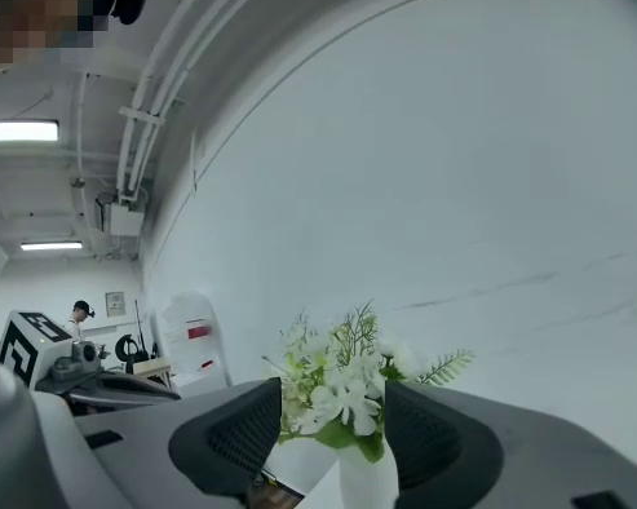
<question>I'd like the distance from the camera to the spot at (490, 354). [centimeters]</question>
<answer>32 cm</answer>
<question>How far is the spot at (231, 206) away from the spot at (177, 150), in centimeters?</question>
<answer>187 cm</answer>
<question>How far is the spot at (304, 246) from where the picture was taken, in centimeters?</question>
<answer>69 cm</answer>
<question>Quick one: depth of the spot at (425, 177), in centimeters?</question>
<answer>46 cm</answer>
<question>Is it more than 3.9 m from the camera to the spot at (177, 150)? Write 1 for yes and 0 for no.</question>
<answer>0</answer>
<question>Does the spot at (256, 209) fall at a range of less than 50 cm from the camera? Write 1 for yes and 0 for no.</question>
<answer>0</answer>
